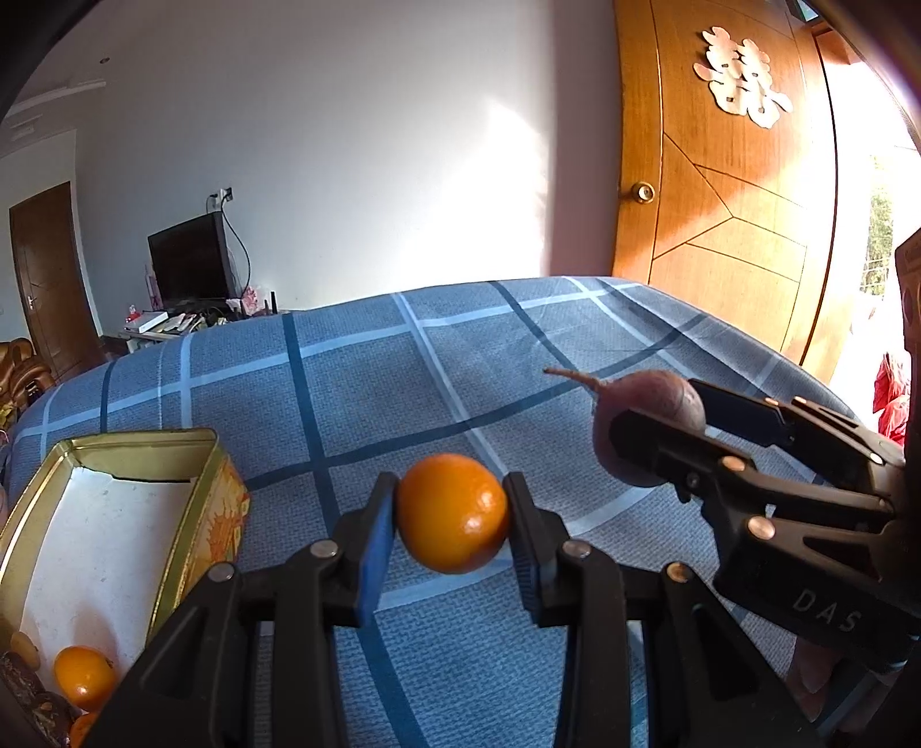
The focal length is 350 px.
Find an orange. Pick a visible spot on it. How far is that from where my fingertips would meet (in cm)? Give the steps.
Where the fingertips would meet: pixel (450, 484), depth ≈ 13.1 cm
Orange: pixel (452, 512), depth ≈ 9.3 cm
Ahead = object depth − fingertip depth = 9.3 − 13.1 = -3.8 cm
Right of the fingertips ≈ 0.1 cm
Down from the fingertips ≈ -0.2 cm
Distance = √(ahead² + right² + down²) = √((-3.8)² + 0.1² + (-0.2)²) = 3.8 cm
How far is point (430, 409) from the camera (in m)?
0.256
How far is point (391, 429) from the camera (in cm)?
24.0
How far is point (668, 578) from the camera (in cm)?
6.1
